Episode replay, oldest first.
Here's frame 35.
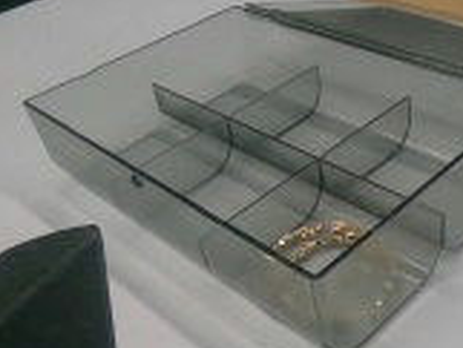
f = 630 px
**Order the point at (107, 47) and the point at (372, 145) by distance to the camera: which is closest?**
The point at (372, 145)

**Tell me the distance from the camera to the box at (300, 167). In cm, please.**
Approx. 26.6 cm

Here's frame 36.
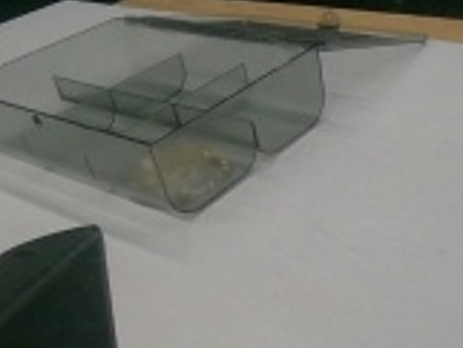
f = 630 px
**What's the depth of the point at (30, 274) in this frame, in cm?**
Approx. 7.5 cm

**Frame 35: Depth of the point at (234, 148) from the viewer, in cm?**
Approx. 30.2 cm

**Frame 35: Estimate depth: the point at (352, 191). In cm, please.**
Approx. 24.5 cm

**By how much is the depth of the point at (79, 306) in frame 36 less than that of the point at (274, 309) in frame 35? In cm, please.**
13.2 cm

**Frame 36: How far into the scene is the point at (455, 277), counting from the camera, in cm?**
Approx. 23.2 cm

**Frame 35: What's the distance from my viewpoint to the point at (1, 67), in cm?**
Approx. 46.0 cm

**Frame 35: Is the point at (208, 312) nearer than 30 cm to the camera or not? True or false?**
True

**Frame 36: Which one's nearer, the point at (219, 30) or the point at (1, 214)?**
The point at (1, 214)

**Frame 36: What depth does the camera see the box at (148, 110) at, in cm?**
Approx. 38.7 cm

